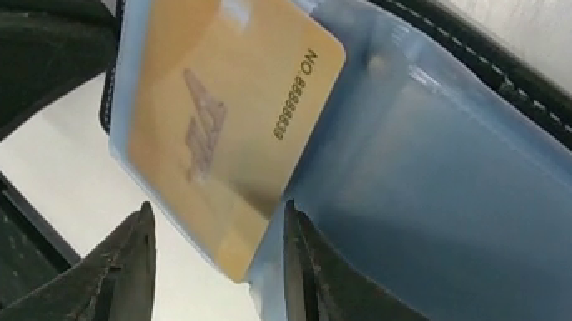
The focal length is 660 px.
How far is the gold card at (238,69) in front of your fingers, counting only the gripper's forward direction (cm)? 2.3 centimeters
Check whether the wallet at (453,173) sits less than 10 centimeters away from the jaw tips. Yep
what's the side-to-side gap from the fingers to the gold card at (238,69)
I need it in cm. 0.5 centimeters right
